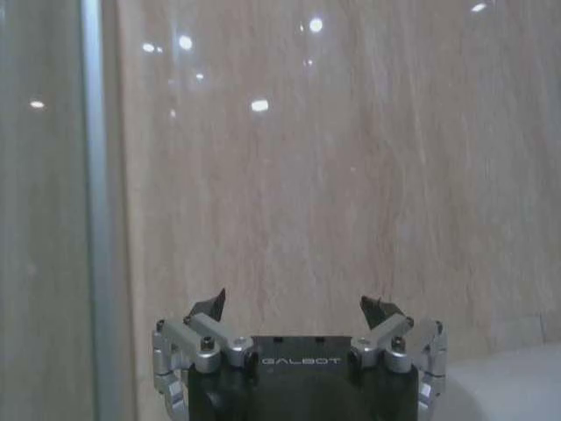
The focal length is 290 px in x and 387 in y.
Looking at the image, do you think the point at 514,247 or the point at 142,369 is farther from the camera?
the point at 514,247

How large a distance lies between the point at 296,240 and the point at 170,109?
210mm

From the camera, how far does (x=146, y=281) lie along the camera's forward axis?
0.330m

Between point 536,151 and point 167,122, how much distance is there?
19.96 inches

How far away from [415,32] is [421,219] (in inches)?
8.13

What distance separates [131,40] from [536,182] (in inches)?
22.82

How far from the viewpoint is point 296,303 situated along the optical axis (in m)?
0.328

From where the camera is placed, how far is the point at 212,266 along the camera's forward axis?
1.099 feet

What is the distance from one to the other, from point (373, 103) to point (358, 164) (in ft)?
0.237

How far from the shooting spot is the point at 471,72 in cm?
39.1

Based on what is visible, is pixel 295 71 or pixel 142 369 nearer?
pixel 142 369

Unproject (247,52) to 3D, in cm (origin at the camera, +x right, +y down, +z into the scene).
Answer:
(-4.6, -17.0, 38.9)

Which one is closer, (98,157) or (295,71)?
(98,157)

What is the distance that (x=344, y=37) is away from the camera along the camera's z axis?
1.304ft

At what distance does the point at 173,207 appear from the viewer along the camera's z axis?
0.347 m

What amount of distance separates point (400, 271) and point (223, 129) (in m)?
0.264

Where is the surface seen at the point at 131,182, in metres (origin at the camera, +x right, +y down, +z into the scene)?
(-0.188, -0.031, 0.351)

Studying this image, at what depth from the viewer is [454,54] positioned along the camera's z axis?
1.292 ft

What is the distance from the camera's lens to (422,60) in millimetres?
392

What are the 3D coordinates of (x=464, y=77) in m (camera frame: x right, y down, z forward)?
(0.258, -0.146, 0.390)

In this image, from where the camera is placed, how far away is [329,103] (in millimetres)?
378
